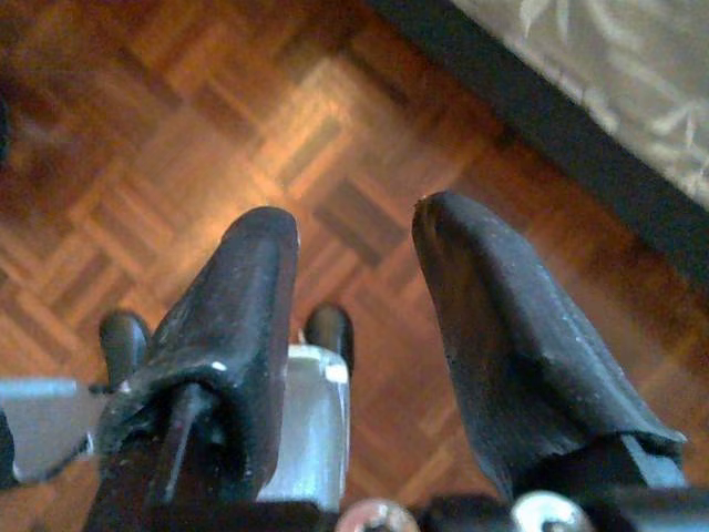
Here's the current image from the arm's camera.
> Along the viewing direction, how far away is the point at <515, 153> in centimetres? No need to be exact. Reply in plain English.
Its depth is about 66 cm.
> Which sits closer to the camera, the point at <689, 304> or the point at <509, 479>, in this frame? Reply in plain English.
The point at <509, 479> is closest.
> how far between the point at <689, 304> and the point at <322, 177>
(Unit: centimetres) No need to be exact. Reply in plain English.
Approximately 58 cm.
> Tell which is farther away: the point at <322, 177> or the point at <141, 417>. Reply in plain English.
Probably the point at <322, 177>.
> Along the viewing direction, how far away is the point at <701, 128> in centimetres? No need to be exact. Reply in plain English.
The depth is 40 cm.
